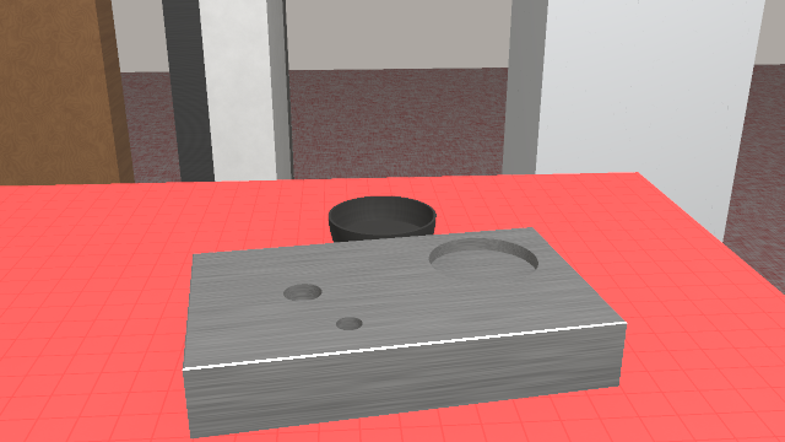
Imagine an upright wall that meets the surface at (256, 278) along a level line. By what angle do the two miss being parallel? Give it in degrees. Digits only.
90
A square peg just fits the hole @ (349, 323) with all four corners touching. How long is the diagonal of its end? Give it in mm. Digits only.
9
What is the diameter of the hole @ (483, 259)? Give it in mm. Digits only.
44
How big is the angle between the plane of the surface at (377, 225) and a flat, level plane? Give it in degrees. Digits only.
2
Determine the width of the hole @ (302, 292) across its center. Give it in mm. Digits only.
14
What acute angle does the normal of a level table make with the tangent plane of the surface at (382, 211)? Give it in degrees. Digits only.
11
